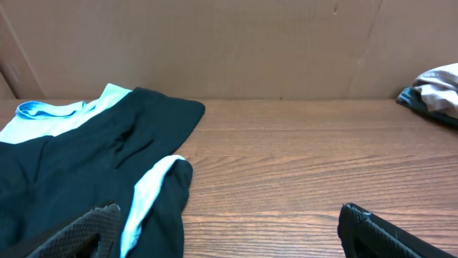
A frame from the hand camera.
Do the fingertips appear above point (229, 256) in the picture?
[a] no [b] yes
[b] yes
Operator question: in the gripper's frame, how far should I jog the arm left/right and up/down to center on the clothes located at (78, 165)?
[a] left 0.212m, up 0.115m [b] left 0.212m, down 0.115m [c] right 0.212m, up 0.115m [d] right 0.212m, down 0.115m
[b] left 0.212m, down 0.115m
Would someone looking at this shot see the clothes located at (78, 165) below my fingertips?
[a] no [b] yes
[a] no
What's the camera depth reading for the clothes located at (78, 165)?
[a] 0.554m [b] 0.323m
[b] 0.323m
